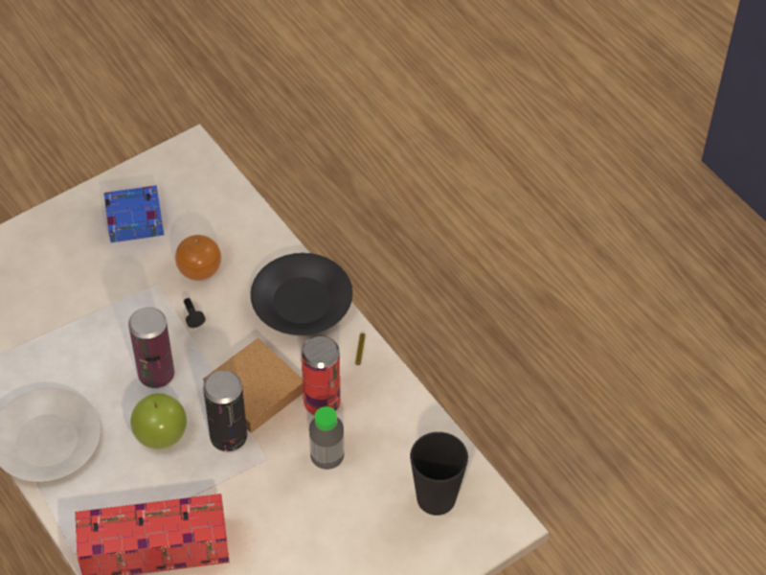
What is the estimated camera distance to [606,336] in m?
3.33

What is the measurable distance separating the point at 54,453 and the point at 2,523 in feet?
2.37

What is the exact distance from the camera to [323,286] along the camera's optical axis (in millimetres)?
2597

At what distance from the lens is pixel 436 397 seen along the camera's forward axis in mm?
3248

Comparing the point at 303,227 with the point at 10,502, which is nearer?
the point at 10,502

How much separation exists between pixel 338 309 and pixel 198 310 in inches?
8.08

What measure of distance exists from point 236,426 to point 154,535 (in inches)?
7.79

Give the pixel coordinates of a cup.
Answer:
[438,465]

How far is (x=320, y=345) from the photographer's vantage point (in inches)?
93.53

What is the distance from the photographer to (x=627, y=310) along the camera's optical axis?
337.1cm

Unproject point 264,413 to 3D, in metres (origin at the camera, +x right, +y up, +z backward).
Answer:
(-0.166, -0.177, -2.437)

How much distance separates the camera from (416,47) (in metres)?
3.78

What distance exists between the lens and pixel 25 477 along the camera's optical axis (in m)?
2.38

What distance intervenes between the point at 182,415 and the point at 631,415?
1.11 metres

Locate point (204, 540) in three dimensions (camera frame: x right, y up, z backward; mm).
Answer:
(-234, -330, -2268)

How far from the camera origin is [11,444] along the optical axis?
242.4 cm

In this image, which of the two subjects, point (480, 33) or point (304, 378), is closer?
point (304, 378)
